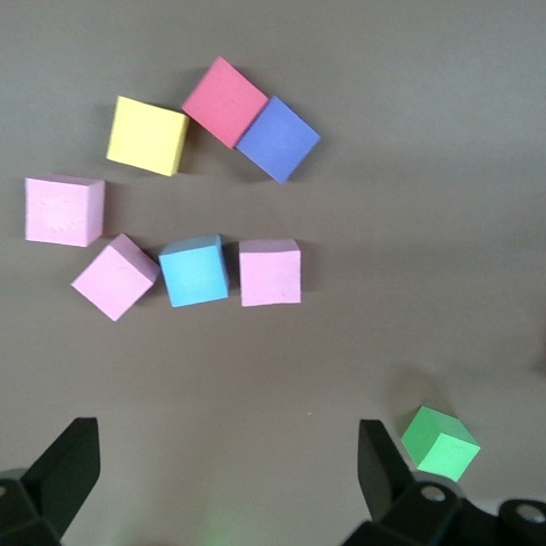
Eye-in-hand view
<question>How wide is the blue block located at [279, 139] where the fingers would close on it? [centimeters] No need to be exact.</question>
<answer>About 6 cm, judging by the image.</answer>
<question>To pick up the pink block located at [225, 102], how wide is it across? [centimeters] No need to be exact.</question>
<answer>6 cm, roughly.</answer>
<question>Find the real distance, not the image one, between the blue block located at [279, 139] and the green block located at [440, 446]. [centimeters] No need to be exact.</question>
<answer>It's about 42 cm.</answer>
